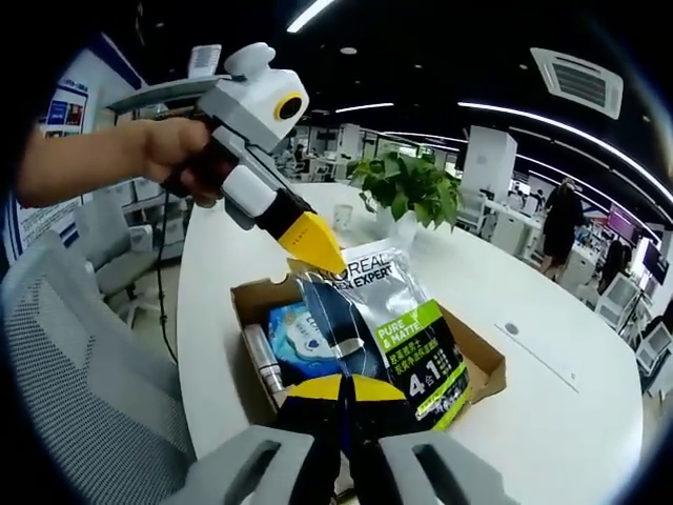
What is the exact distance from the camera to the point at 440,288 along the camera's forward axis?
1.683 ft

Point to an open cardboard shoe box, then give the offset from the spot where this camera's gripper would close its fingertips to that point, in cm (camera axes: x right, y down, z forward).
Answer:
[478,358], offset (20.2, 8.5, 16.2)

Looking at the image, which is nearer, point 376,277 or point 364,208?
point 376,277

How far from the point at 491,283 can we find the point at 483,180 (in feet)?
16.847

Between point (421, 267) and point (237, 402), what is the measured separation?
54.0 cm

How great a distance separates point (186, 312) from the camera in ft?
1.108

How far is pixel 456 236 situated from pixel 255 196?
97.9cm

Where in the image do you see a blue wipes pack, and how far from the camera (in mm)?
(299, 326), 315 mm

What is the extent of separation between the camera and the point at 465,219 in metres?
2.858

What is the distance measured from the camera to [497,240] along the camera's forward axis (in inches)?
100.20

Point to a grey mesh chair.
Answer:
(62, 400)

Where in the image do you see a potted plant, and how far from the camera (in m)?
[405,184], 0.566 m

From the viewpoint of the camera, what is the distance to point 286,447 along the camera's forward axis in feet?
0.153

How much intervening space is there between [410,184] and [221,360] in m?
0.598

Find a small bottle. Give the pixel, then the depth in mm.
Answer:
[259,356], 260 mm

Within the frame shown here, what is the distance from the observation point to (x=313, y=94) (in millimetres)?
4248

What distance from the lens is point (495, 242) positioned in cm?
257.8

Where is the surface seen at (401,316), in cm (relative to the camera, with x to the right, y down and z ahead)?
(4.1, 3.3, 15.6)

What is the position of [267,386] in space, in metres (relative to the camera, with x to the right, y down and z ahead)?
(-0.094, 0.140, 0.230)

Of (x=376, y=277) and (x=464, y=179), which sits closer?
(x=376, y=277)

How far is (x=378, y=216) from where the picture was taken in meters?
0.713
